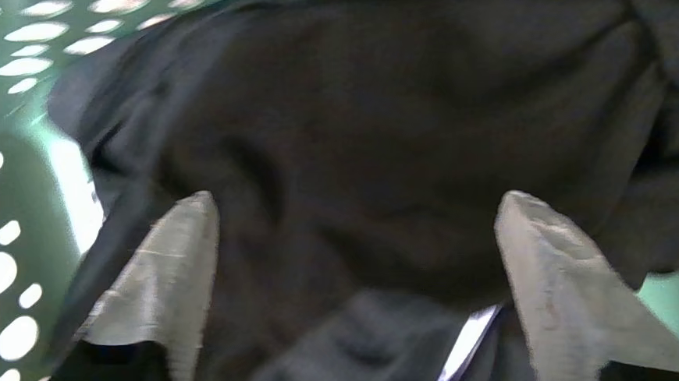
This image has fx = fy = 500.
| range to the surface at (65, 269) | 276 mm |
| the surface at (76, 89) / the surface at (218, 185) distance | 97 mm |
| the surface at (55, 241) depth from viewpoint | 272 mm |
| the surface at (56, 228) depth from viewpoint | 272 mm |
